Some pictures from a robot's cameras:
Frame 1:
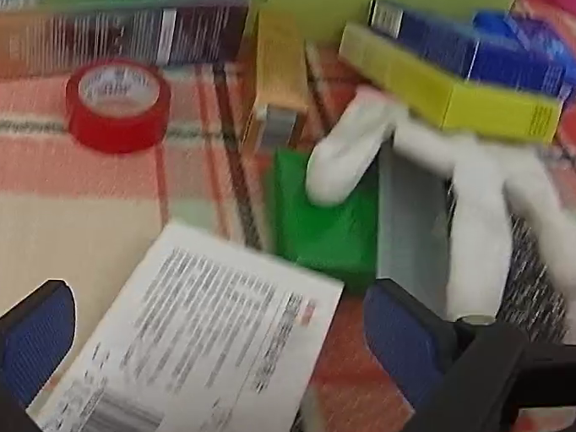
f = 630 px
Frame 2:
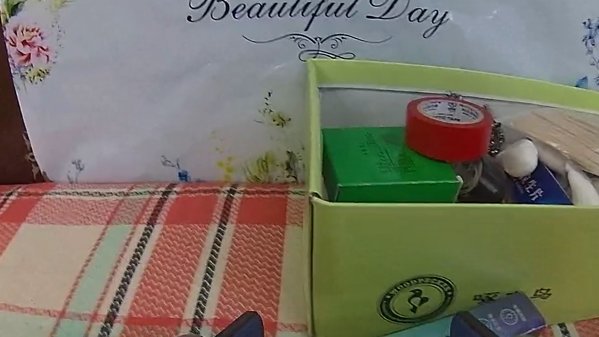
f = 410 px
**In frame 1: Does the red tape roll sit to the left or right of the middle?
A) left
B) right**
A

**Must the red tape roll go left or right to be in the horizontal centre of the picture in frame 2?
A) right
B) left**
B

